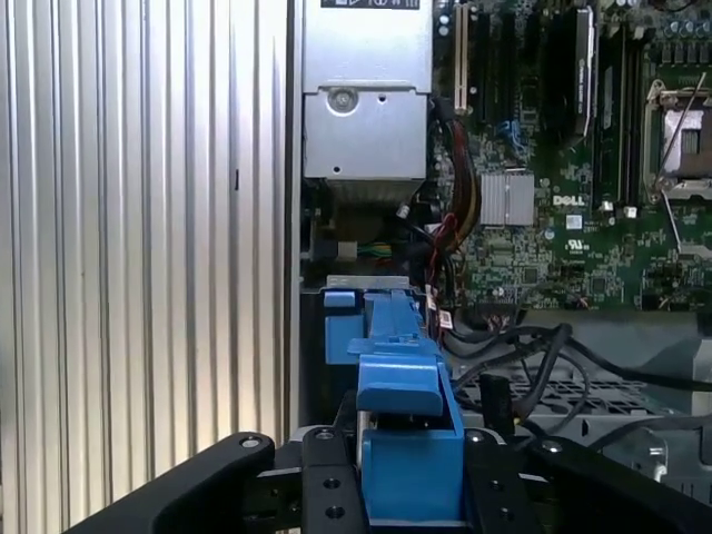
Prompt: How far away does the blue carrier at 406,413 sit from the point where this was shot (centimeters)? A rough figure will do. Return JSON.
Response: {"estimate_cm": 10}

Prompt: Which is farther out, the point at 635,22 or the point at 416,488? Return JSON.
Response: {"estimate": "point at 635,22"}

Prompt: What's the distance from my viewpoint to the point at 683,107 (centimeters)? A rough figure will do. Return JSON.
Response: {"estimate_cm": 36}

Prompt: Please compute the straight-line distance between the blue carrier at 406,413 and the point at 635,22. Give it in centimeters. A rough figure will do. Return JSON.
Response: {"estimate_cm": 40}

